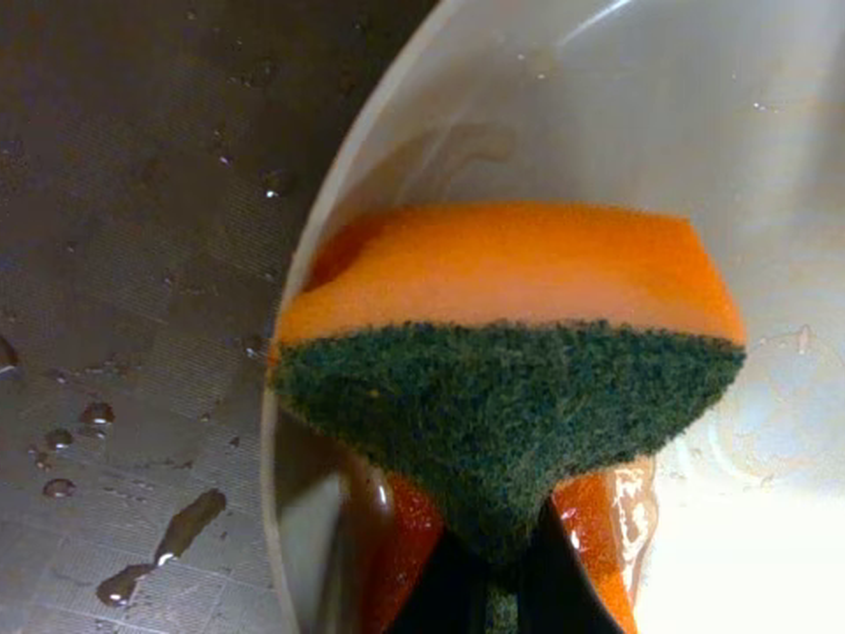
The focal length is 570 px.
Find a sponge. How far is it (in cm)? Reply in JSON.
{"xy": [513, 335], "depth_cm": 6.7}
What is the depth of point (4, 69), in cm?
7.5
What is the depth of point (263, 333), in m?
0.09
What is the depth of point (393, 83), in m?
0.08
